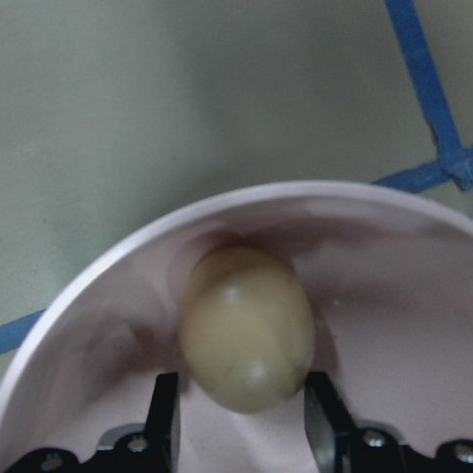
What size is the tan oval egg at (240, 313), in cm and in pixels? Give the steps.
True size ~ 5.2 cm
Endpoints: (219, 249), (271, 406)
Size in the image = sqrt((271 - 219)**2 + (406 - 249)**2) = 165 px
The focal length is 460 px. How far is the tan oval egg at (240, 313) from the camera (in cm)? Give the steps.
Distance = focal length * true size / size in the image = 460 * 5.2 / 165 = 14.5 cm
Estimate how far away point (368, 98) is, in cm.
16.8
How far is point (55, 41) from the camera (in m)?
0.163
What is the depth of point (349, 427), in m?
0.120
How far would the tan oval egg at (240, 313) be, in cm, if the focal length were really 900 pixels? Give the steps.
Distance = focal length * true size / size in the image = 900 * 5.2 / 165 = 28.4 cm
